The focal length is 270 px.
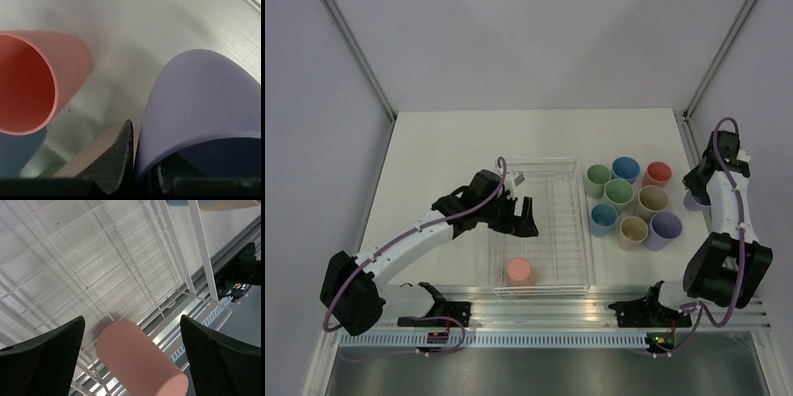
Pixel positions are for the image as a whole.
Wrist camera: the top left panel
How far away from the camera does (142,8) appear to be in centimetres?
26.6

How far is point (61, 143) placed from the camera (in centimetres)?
33.5

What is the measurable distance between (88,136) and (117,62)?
9.6cm

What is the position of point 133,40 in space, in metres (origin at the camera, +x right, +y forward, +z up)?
(0.003, 0.278, 0.059)

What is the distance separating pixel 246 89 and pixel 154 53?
0.171m

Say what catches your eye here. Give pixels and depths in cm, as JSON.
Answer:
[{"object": "salmon cup", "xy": [23, 78], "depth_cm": 26.5}, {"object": "lavender cup", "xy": [230, 110], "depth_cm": 9.6}]

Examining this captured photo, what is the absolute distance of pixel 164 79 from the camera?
145mm

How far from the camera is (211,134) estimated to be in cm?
8.5

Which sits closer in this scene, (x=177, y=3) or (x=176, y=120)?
(x=176, y=120)

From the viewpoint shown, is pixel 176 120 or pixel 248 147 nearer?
pixel 176 120

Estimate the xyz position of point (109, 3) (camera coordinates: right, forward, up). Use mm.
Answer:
(-21, 272, 95)

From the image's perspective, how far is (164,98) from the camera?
0.124m

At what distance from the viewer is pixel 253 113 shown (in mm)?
94

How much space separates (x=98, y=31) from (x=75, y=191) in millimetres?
263

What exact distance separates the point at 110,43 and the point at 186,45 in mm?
79

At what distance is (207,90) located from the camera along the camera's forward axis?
0.113 meters

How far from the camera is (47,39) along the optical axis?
0.211 meters

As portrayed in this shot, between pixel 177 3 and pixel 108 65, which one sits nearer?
pixel 177 3
